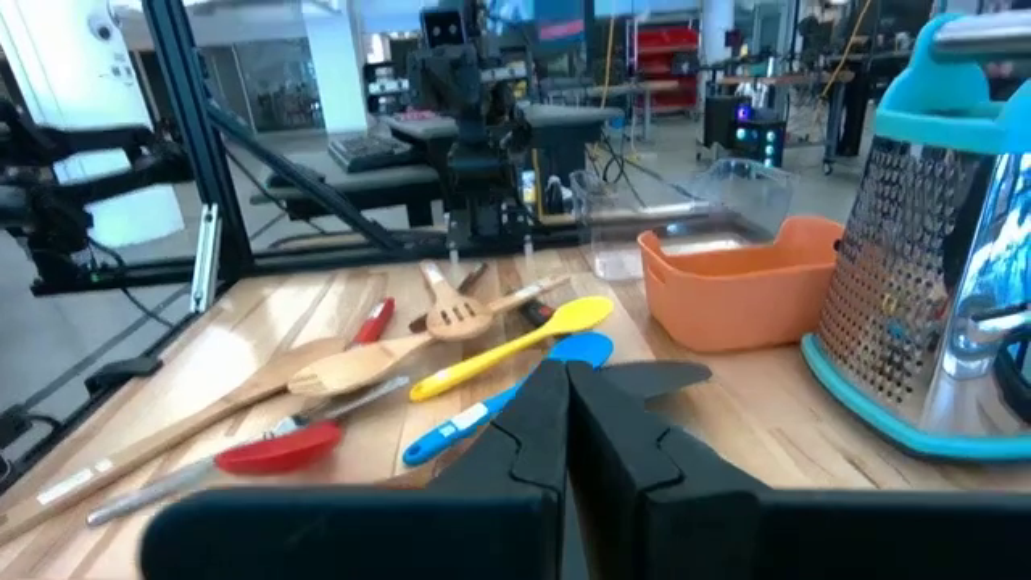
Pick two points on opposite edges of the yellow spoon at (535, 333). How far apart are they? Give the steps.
Physical size ≈ 19.6 cm
Endpoints: (413, 388), (610, 301)
Apparent size = √((610 − 413)² + (388 − 301)²) = 215 px
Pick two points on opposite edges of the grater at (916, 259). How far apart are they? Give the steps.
Physical size ≈ 26.1 cm
Endpoints: (916, 47), (916, 451)
Apparent size = 451 − 47 = 404 px
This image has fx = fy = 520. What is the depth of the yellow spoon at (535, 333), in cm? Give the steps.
Distance = focal length × physical size / apparent size = 520 × 19.6 / 215 = 47.4 cm
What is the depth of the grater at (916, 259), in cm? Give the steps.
Distance = focal length × physical size / apparent size = 520 × 26.1 / 404 = 33.6 cm
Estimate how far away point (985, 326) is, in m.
0.299
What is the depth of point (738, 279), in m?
0.424
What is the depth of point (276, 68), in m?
5.059
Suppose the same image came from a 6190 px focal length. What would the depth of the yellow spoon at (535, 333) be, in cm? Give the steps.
Distance = focal length × physical size / apparent size = 6190 × 19.6 / 215 = 564.3 cm
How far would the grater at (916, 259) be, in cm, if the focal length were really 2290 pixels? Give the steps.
Distance = focal length × physical size / apparent size = 2290 × 26.1 / 404 = 147.9 cm
